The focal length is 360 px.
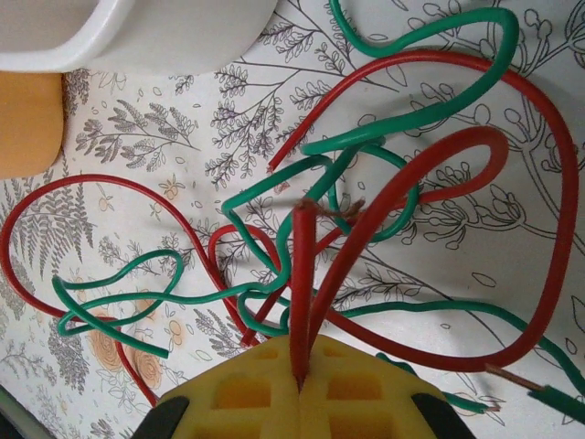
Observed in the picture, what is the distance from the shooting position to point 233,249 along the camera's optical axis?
159 millimetres

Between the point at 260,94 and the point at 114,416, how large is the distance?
23.1cm

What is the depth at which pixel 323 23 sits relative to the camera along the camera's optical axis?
12.4 centimetres

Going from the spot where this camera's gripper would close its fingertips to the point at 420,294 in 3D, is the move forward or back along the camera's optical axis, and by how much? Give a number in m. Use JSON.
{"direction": "forward", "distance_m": 0.023}

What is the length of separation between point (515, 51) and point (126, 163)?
18.3 centimetres

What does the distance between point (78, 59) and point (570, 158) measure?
0.130m

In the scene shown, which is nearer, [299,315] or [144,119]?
[299,315]

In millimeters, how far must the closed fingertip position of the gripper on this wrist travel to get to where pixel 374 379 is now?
28

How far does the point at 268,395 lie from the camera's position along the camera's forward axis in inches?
2.79

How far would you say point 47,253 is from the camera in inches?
10.32

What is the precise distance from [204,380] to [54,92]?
0.717ft

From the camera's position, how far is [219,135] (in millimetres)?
156

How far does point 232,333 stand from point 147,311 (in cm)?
5.9

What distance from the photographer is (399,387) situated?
0.065 m

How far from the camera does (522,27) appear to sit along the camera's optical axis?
93 millimetres

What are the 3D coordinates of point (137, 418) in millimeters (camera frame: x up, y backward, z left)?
(-124, -221, 99)

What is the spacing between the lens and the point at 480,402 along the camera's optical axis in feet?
0.361

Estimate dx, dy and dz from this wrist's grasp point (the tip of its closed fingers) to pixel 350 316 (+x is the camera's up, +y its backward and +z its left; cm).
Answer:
(0.0, -3.6, -1.9)

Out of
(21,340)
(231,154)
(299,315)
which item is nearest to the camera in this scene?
(299,315)

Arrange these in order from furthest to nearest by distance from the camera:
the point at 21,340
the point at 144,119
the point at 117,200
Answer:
the point at 21,340 > the point at 117,200 > the point at 144,119

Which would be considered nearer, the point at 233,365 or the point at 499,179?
the point at 233,365

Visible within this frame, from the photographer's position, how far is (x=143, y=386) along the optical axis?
209 mm

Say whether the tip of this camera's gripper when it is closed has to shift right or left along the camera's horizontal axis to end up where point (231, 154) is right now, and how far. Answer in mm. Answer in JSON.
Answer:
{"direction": "left", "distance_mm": 28}

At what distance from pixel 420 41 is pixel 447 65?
0.011m

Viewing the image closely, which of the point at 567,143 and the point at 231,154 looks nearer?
the point at 567,143

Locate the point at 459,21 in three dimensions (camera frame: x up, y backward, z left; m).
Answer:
(0.055, -0.099, -0.046)

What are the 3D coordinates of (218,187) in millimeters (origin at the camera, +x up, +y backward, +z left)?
(14, -160, 34)
